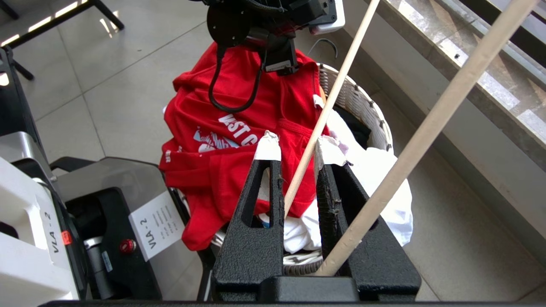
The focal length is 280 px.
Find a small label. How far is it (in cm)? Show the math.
Pixel: (105, 253)
Opposite edges: (103, 251), (110, 271)
Apparent span = √((110 − 103)² + (271 − 251)²) = 21 px
Real span ≈ 4.2 cm
Distance from the camera = focal length × real span ÷ apparent span = 280 × 4.2 ÷ 21 = 56.0 cm
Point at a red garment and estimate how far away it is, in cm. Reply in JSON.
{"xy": [209, 150], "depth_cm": 42.2}
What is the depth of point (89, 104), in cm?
101.5
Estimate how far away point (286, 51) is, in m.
0.353
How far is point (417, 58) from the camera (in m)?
0.622
